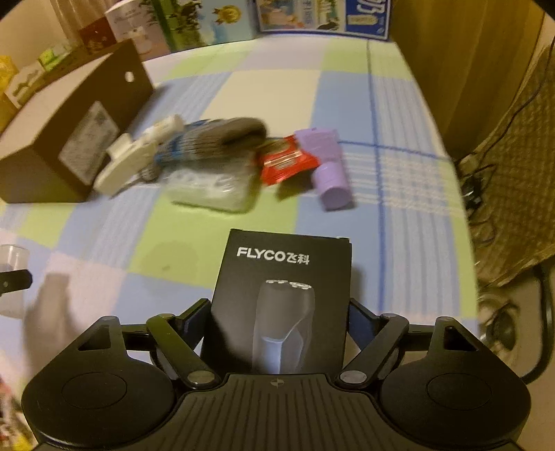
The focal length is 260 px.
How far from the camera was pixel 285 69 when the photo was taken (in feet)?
1.119

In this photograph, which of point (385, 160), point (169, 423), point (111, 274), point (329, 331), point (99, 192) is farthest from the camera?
point (99, 192)

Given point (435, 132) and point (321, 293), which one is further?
point (435, 132)

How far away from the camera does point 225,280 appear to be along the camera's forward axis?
0.133 metres

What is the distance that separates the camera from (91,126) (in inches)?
9.77

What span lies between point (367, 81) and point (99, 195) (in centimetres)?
39.7

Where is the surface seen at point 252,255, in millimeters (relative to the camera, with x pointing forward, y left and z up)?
(137, 13, -8)

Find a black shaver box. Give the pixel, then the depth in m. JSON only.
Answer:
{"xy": [282, 298], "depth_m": 0.125}

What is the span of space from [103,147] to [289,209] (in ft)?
0.894

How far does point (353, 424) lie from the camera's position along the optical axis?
1.62 inches

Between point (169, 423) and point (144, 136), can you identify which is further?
point (144, 136)

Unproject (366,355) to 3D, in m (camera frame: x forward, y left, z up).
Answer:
(0.068, -0.026, -0.034)

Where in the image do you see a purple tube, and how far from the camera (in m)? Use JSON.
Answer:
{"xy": [329, 170], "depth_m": 0.207}

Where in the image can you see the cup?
(10,255)

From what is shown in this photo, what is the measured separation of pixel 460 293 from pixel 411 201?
9.4 cm

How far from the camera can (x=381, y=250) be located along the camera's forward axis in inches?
7.78

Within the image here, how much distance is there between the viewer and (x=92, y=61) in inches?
11.28

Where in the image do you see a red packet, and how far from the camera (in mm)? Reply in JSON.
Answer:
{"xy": [283, 162], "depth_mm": 214}

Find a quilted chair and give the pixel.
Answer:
(513, 193)

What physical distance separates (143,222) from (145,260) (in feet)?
0.146

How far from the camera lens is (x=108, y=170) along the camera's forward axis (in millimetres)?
239

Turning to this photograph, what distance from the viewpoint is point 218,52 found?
0.408 metres
